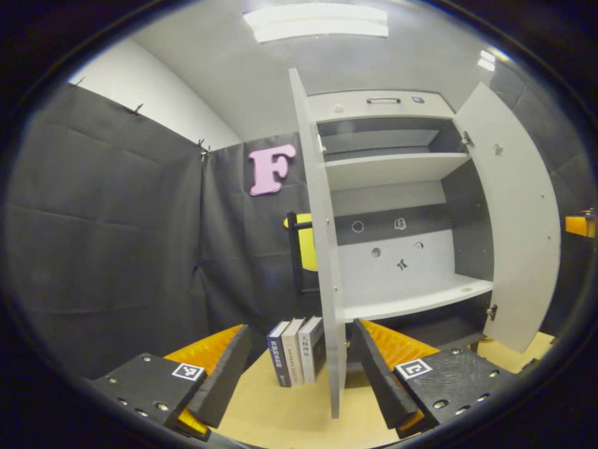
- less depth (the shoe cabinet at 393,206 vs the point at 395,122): the point at 395,122
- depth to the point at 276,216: 0.89 meters
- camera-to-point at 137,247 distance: 0.67 meters
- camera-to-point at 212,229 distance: 0.95 meters
